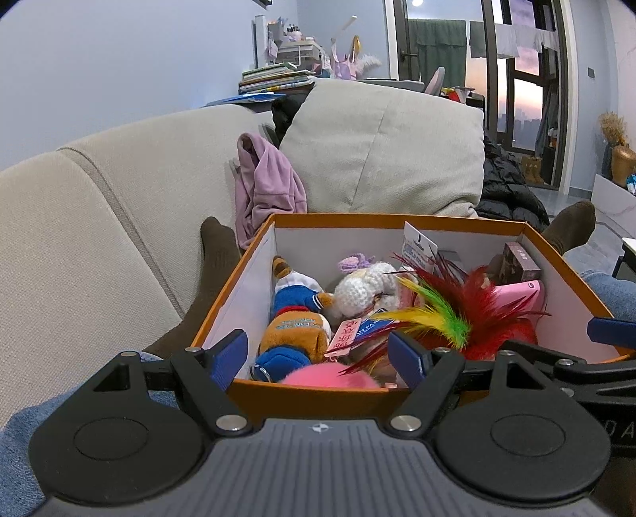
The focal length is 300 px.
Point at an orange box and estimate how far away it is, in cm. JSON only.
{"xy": [398, 219], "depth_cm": 29.6}
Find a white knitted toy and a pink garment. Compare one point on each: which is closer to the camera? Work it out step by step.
White knitted toy: pixel (362, 290), depth ≈ 26.3 cm
Pink garment: pixel (266, 183), depth ≈ 47.6 cm
Comparison: 26.3 < 47.6
Answer: white knitted toy
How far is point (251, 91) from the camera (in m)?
1.028
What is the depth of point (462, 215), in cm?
47.2
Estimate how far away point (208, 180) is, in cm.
46.3
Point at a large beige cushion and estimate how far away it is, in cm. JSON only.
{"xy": [382, 147], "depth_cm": 51.7}
